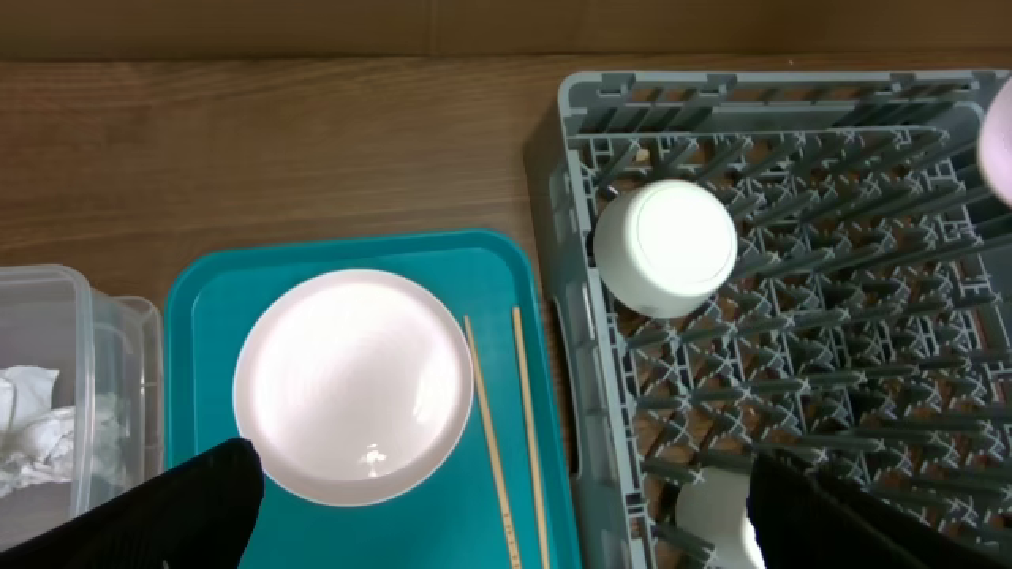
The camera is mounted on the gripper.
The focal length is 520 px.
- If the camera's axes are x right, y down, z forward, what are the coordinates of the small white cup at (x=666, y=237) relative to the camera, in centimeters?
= (12.3, -3.8, 40.0)
